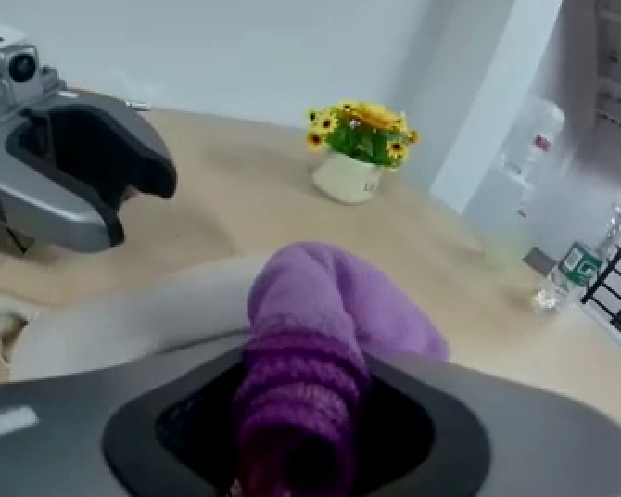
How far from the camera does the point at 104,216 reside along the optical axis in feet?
0.336

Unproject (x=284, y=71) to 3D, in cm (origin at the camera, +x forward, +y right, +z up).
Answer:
(70.2, -7.4, 50.8)

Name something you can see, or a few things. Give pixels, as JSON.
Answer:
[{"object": "cloth", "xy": [314, 347]}]

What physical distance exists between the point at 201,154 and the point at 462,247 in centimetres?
50.3

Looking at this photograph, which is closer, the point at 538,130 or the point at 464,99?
the point at 464,99

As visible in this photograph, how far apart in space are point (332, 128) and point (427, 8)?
89.3cm

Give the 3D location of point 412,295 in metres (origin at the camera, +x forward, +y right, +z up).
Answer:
(0.333, 0.124, -0.059)

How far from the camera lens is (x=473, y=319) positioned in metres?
0.331

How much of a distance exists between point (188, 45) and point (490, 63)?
3.241 ft

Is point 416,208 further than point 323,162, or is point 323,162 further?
point 416,208

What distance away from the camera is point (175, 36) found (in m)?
0.504

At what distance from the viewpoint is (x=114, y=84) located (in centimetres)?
50.1

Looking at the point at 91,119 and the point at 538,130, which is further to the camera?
the point at 538,130

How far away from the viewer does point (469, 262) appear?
455 millimetres

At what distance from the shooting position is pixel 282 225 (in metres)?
0.361

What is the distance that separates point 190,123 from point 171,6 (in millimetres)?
293

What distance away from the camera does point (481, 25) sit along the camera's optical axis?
0.733 meters

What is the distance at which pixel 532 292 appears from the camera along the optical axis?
44.5 centimetres
